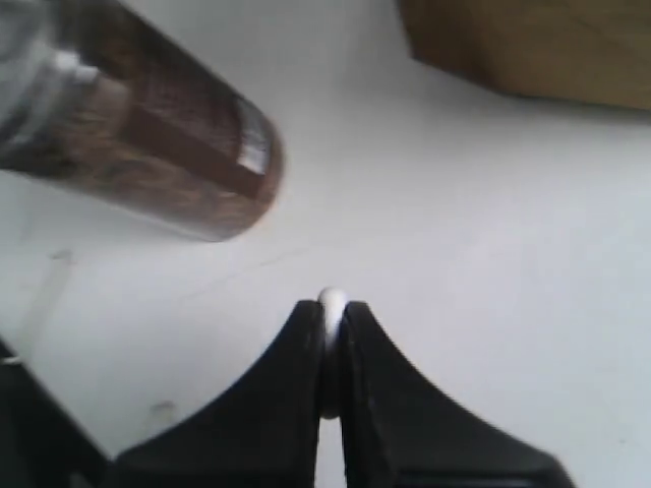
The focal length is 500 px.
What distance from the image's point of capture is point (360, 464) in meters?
0.07

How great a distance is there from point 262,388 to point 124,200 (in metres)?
0.13

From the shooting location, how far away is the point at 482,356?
0.19 meters

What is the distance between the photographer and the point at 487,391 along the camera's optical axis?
185 mm

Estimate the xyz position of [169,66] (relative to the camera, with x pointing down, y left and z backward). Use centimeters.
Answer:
(-5.5, 5.4, -17.6)

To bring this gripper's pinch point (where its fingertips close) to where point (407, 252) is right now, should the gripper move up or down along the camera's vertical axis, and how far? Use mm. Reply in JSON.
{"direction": "up", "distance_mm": 22}

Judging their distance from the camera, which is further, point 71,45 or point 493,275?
point 493,275

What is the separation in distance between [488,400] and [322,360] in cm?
11.1

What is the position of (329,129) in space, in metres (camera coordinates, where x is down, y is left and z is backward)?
(-0.045, -0.002, -0.238)

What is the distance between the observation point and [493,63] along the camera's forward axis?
0.593ft

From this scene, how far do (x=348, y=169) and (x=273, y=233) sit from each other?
47mm

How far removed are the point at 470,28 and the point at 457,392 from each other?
0.13 metres

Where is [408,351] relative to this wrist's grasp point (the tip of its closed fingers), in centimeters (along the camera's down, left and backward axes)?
(1.7, -3.2, -8.0)

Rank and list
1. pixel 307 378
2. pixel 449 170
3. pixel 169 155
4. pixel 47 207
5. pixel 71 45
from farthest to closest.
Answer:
pixel 47 207, pixel 449 170, pixel 169 155, pixel 71 45, pixel 307 378

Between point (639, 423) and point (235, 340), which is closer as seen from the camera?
point (639, 423)

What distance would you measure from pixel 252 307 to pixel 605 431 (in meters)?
0.15

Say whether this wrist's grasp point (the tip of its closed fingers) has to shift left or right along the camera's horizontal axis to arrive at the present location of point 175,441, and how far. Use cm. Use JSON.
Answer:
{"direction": "left", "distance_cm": 1.9}

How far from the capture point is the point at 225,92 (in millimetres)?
208

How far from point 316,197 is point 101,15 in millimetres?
114

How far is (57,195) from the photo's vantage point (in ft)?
1.02

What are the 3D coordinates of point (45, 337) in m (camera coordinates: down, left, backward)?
(0.065, 0.159, -0.288)

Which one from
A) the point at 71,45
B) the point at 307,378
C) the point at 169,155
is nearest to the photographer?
the point at 307,378

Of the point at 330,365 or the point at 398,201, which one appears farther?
the point at 398,201

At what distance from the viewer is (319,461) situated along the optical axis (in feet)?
0.68

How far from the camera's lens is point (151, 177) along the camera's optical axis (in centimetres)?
18.3

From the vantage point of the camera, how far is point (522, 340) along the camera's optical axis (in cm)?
18.4

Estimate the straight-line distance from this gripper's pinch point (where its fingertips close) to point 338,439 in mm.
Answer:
102
